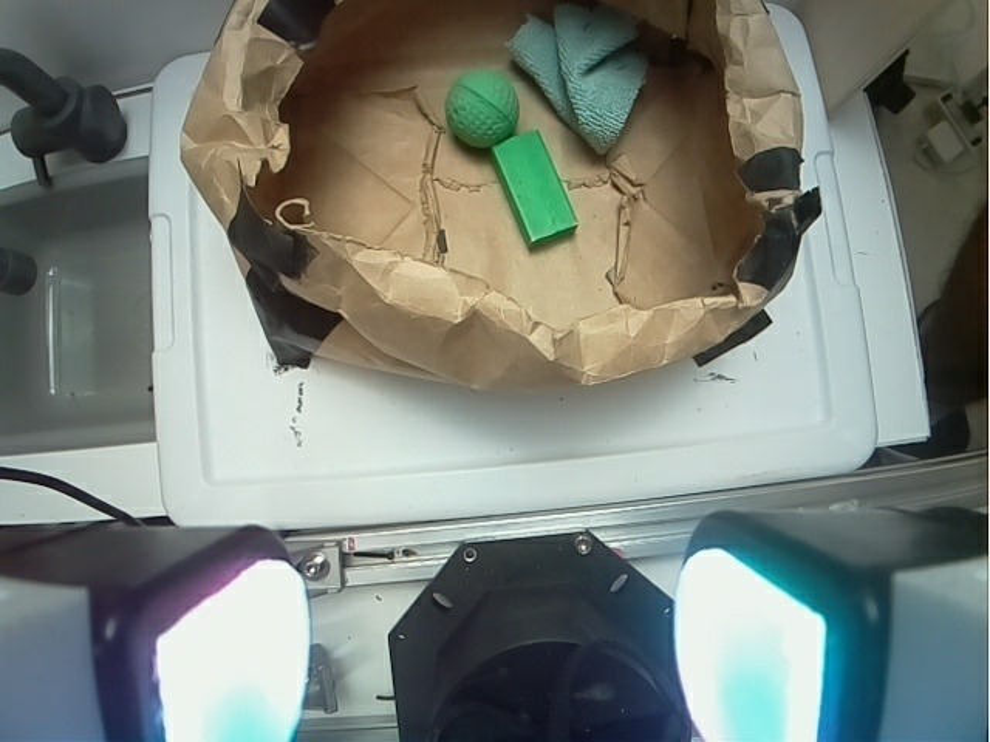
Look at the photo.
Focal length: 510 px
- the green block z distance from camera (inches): 12
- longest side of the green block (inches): 3
